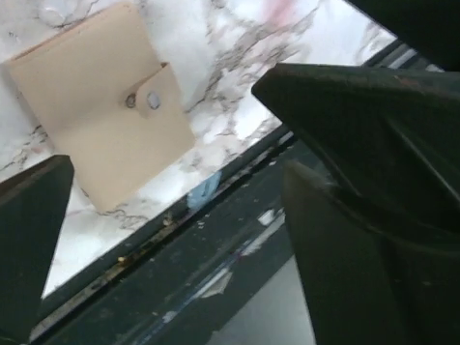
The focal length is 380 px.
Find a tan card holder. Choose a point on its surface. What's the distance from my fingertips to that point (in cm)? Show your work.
Where the fingertips would meet: pixel (171, 170), depth ≈ 14.9 cm
Tan card holder: pixel (96, 86), depth ≈ 21.5 cm
Ahead = object depth - fingertip depth = 21.5 - 14.9 = 6.6 cm
Right of the fingertips ≈ -4.6 cm
Down from the fingertips ≈ -3.9 cm
Distance = √(ahead² + right² + down²) = √(6.6² + (-4.6)² + (-3.9)²) = 8.9 cm
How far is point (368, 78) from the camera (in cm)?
9.7
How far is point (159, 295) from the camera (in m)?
0.30
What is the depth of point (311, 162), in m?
0.38
